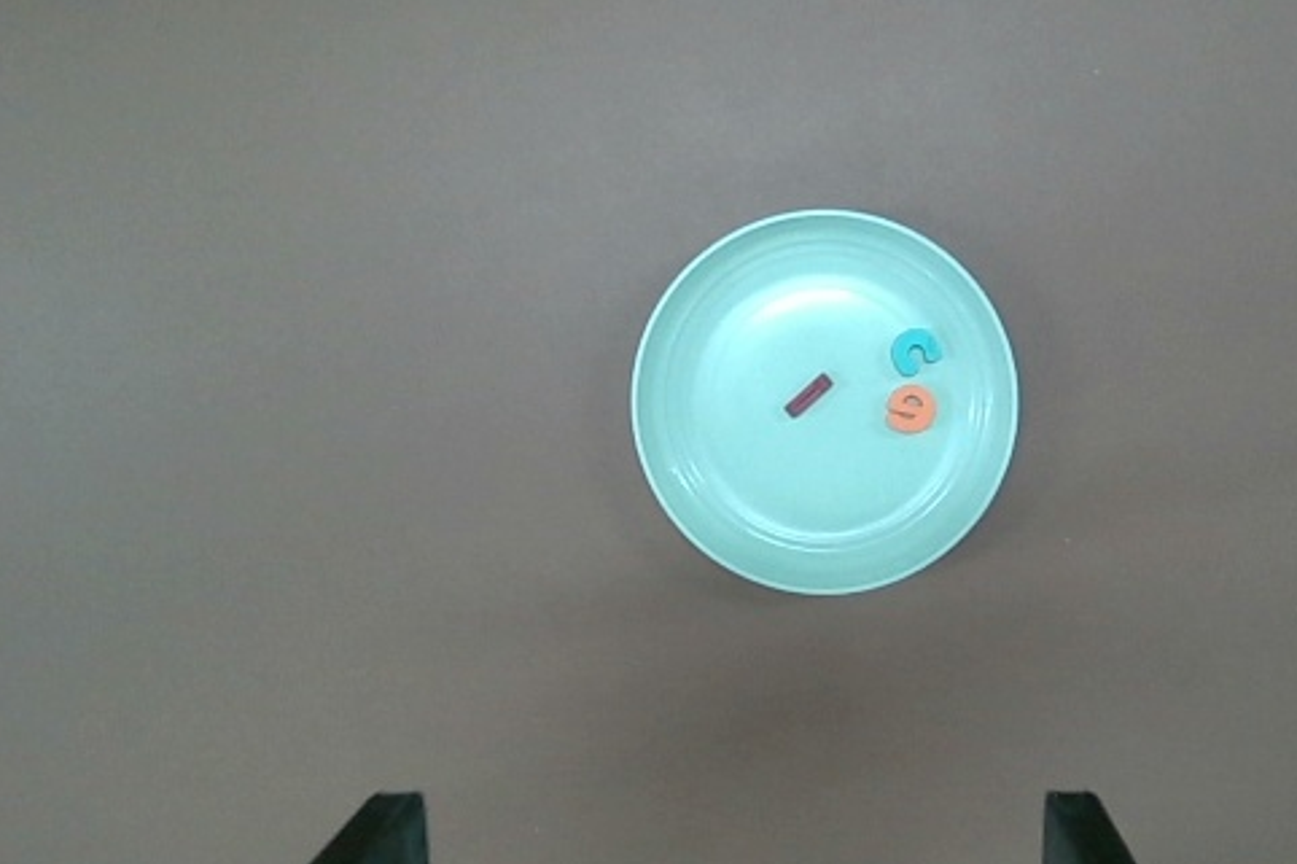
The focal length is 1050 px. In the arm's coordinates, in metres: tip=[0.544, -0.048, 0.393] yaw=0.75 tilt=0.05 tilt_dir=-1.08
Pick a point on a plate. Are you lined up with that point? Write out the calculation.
Plate: pixel (787, 475)
Spot straight below the gripper: (794, 441)
Gap right in the picture ≈ -0.004 m
Gap up in the picture ≈ -0.018 m
Picture right, in the arm's axes = (cos(yaw), sin(yaw)) = (cos(0.75), sin(0.75)) = (0.732, 0.682)
Picture up, in the arm's axes = (-sin(yaw), cos(yaw)) = (-0.682, 0.732)
Move = gap right * picture right + gap up * picture up = -0.004 * (0.732, 0.682) + (-0.018) * (-0.682, 0.732) = (0.009, -0.016) m
New position = tip + move = (0.544, -0.048) + (0.009, -0.016) = (0.553, -0.064) m
Distance to move = sqrt(0.009^2 + (-0.016)^2) = 0.018 m
Lined up (within 0.02 m)? 0.018 < 0.02, so yes
